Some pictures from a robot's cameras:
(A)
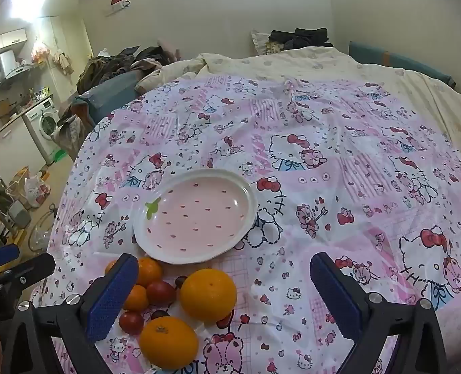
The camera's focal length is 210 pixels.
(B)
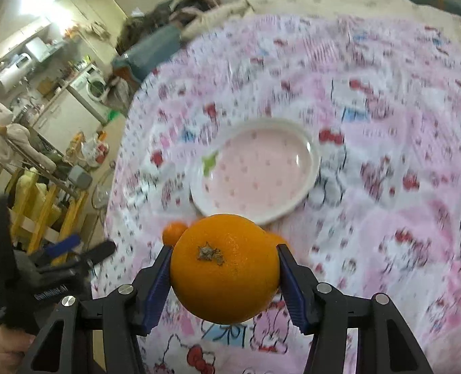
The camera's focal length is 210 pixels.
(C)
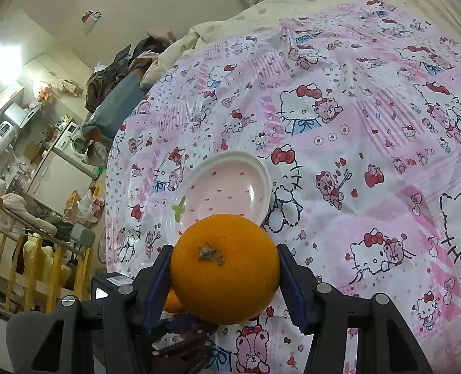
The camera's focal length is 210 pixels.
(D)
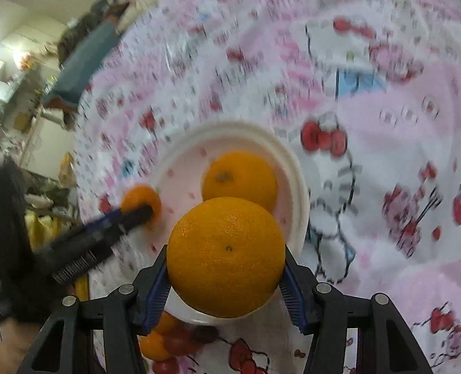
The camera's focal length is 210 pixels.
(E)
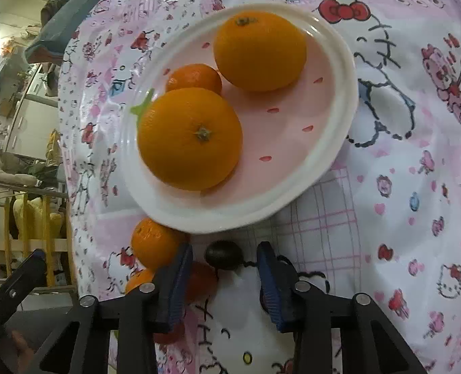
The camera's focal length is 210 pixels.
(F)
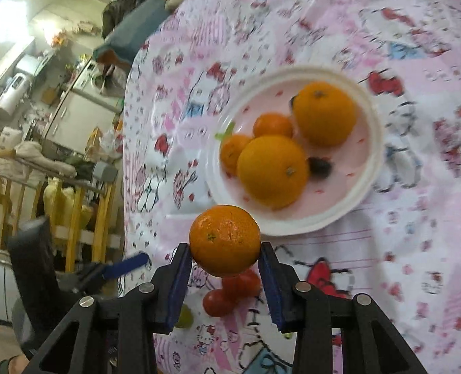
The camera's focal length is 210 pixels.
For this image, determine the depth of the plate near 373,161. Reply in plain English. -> 141 mm from the camera.
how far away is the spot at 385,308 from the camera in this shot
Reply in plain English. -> Somewhere near 102 mm.
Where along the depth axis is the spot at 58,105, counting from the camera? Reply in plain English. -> Roughly 1657 mm.
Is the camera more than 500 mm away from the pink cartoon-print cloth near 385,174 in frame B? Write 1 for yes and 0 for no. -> 0
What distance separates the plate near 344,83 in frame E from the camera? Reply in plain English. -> Its depth is about 90 mm.
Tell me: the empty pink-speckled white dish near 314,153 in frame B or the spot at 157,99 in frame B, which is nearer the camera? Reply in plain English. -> Going with the empty pink-speckled white dish near 314,153 in frame B.
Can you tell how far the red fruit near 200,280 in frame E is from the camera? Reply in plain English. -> It's about 122 mm away.
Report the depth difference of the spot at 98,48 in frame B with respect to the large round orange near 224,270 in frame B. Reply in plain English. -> About 1937 mm further away.
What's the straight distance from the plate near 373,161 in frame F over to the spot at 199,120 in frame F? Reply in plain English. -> approx 238 mm
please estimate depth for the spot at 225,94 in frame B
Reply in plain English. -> Looks like 472 mm.
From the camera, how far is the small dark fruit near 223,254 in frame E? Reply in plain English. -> Depth: 120 mm.
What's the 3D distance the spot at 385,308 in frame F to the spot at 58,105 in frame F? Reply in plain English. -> I'd say 2813 mm.
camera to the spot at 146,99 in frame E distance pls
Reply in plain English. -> It's about 186 mm away.
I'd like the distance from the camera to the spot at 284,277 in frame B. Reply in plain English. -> That's 91 mm.
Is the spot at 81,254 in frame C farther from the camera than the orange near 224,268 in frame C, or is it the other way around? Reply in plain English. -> The farther one is the spot at 81,254 in frame C.
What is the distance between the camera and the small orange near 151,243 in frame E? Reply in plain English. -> Depth: 130 mm.
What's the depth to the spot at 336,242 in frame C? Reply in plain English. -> 210 mm, roughly.
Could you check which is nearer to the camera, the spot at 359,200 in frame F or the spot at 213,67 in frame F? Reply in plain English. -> It's the spot at 359,200 in frame F.
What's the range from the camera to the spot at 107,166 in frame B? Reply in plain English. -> Maybe 1656 mm.
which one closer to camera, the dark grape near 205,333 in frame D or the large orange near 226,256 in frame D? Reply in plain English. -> the large orange
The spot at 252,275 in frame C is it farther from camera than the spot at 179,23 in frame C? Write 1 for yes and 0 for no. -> 0
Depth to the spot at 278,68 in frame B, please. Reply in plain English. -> Looks like 443 mm.
